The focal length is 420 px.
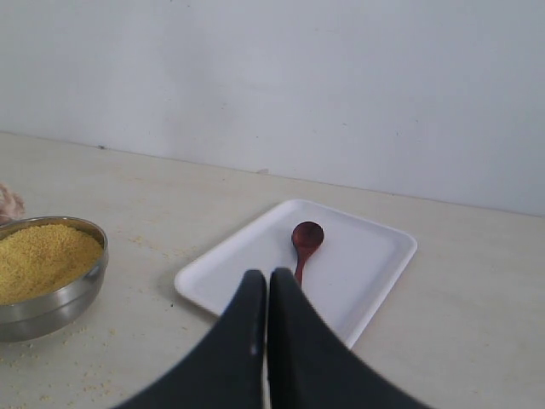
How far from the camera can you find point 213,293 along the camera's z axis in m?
0.442

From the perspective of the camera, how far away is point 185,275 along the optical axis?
17.88 inches

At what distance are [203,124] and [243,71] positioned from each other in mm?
124

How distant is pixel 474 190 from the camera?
2.075 ft

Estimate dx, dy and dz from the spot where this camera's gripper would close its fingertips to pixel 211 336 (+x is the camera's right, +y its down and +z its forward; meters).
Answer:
(-0.011, -0.003, -0.039)

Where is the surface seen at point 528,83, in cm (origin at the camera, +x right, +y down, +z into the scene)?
(33.0, -13.1, 54.3)

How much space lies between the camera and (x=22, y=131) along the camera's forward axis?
84.9cm

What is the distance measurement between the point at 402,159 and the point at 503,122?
0.141 metres

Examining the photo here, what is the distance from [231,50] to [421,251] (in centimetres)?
39.8

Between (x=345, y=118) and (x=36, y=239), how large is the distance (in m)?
0.438

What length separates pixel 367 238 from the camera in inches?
21.71

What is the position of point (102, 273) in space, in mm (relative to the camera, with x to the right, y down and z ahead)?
(-156, 81, 393)

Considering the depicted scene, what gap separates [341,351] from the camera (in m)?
0.077

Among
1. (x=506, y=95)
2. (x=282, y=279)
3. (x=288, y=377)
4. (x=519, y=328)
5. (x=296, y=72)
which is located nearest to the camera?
(x=288, y=377)

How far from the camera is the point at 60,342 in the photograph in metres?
0.379

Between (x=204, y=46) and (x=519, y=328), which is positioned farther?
(x=204, y=46)

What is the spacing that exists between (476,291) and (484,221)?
0.577 ft

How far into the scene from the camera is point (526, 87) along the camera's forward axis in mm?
546

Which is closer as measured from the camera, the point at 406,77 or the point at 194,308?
the point at 194,308

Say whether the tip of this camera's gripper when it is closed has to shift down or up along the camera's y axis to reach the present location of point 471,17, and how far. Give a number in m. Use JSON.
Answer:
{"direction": "up", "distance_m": 0.242}

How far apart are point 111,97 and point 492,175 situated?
0.635 m

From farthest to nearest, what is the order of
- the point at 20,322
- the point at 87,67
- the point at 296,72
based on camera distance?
the point at 87,67 → the point at 296,72 → the point at 20,322

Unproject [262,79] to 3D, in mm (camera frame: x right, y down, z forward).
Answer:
(-12, -165, 649)

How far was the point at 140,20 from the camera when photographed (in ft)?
2.176

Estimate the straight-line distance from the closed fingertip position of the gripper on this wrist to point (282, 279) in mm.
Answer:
15

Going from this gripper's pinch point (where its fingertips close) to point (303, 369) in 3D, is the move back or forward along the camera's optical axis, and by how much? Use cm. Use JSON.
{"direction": "back", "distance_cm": 5.0}

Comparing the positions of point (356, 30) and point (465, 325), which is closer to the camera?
point (465, 325)
